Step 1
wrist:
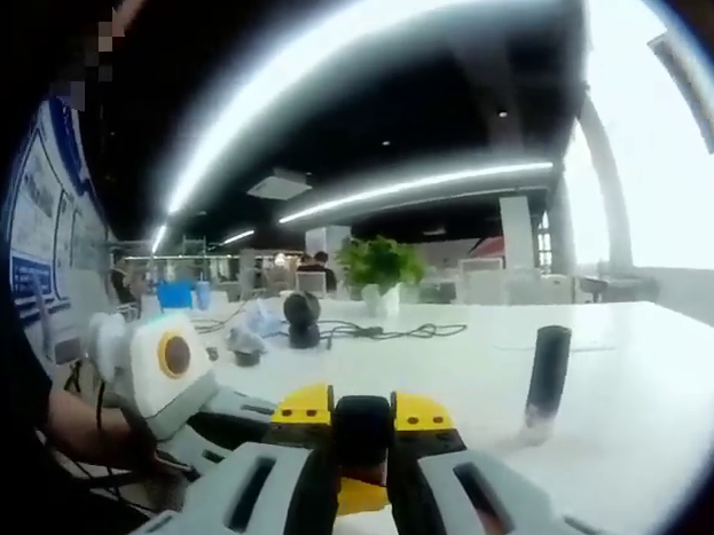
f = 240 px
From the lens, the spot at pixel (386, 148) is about 3.0 metres away.
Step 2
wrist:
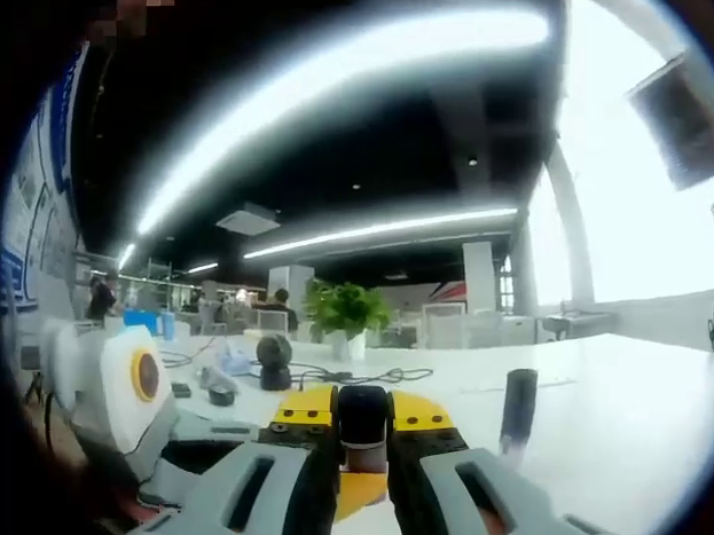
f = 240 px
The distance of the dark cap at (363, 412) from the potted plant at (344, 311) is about 0.8 metres.
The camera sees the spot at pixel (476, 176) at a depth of 2.7 metres.
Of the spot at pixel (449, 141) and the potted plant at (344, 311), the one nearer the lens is the potted plant at (344, 311).
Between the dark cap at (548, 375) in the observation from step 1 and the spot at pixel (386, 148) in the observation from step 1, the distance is 3.3 metres.
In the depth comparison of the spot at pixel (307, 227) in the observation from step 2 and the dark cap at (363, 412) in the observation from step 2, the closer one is the dark cap at (363, 412) in the observation from step 2.
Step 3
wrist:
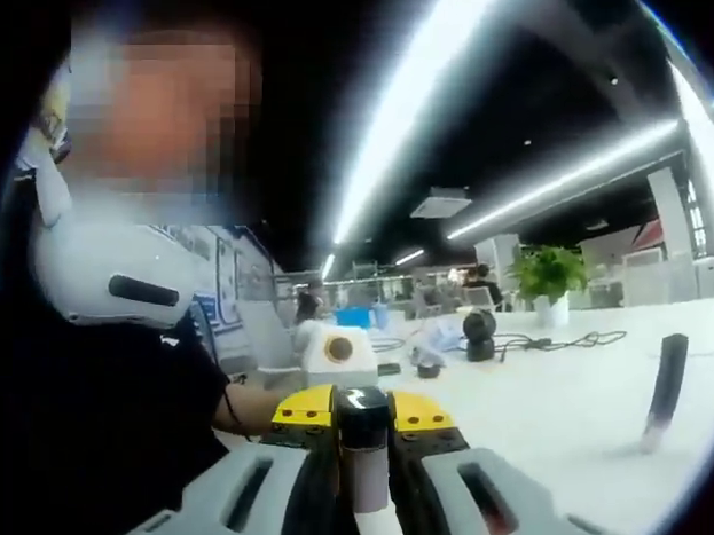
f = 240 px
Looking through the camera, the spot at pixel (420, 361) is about 0.6 metres away.
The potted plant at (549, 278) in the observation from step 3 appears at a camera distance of 0.7 metres.
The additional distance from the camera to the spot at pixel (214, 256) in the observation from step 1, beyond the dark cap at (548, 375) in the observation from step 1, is 4.6 metres.
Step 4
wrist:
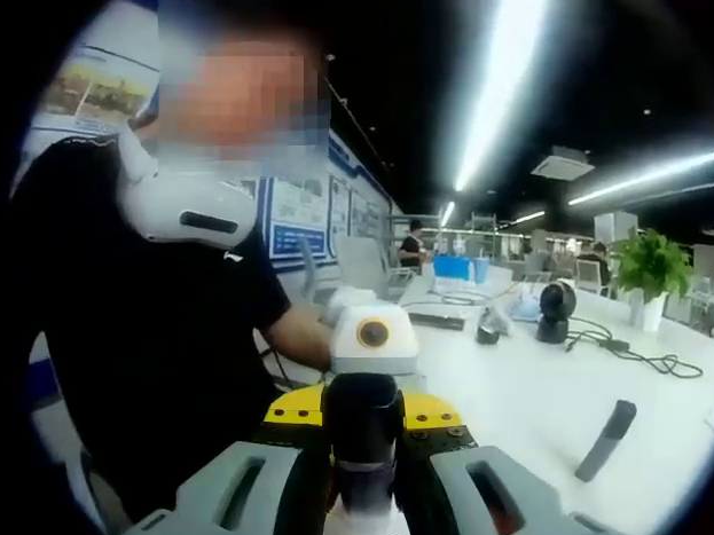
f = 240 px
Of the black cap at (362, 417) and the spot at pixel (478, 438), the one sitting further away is the spot at pixel (478, 438).
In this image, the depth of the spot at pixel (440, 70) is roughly 1.6 metres.
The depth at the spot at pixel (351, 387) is 0.1 metres.
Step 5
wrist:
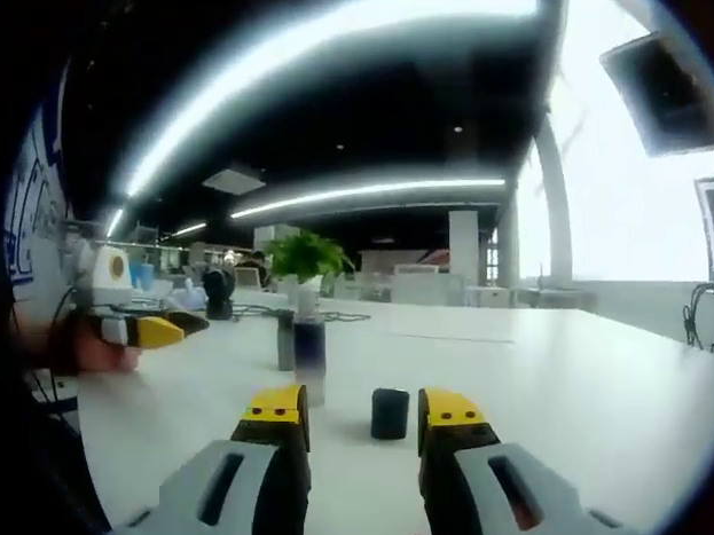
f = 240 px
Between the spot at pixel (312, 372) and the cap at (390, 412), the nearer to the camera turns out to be the cap at (390, 412).
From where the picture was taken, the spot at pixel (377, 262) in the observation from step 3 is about 5.6 metres away.
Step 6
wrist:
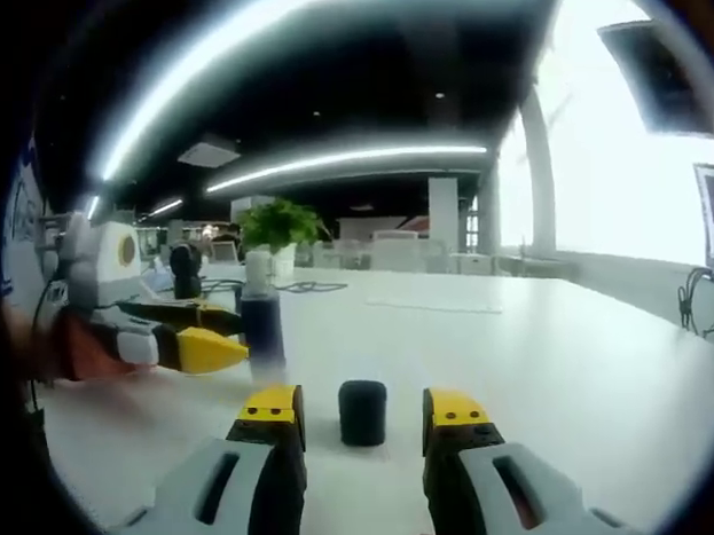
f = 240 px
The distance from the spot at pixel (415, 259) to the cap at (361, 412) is 1.4 metres.
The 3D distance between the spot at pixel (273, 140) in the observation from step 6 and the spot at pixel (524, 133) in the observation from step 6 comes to 3.5 metres.
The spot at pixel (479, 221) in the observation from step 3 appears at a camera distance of 4.3 metres.
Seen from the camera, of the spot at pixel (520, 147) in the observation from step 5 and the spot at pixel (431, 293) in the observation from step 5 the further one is the spot at pixel (520, 147) in the observation from step 5.
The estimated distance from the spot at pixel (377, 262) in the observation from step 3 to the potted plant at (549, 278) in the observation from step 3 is 4.9 metres.
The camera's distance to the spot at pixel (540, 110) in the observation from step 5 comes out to 1.6 metres.
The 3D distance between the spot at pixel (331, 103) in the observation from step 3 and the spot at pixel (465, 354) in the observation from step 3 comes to 2.3 metres.
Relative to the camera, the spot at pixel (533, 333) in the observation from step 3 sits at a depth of 0.6 metres.
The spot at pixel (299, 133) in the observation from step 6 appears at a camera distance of 3.2 metres.
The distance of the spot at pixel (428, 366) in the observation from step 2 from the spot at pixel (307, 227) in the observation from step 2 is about 3.8 metres.
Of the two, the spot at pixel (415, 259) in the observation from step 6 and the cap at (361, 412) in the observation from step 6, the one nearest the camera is the cap at (361, 412) in the observation from step 6.
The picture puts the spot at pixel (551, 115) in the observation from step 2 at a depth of 1.5 metres.
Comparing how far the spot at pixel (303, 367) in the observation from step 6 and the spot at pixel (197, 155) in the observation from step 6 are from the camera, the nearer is the spot at pixel (303, 367) in the observation from step 6.
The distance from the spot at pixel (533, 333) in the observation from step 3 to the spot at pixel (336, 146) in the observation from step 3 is 2.6 metres.
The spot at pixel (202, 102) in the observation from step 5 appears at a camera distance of 1.7 metres.
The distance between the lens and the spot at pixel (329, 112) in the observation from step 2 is 1.9 metres.
